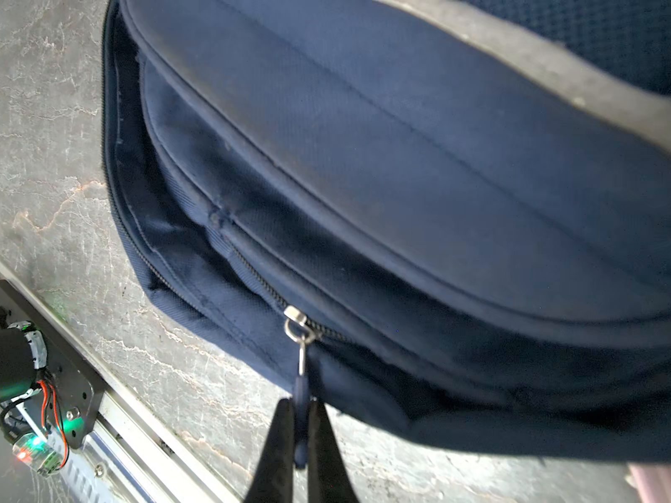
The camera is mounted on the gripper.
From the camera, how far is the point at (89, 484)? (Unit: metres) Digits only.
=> 0.239
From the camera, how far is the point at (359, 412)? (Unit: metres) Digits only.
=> 0.115
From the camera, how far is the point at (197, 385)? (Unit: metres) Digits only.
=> 0.202
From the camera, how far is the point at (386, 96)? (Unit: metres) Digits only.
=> 0.082
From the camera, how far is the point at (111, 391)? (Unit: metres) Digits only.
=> 0.231
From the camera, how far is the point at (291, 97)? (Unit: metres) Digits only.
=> 0.086
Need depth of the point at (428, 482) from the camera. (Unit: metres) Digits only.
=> 0.159
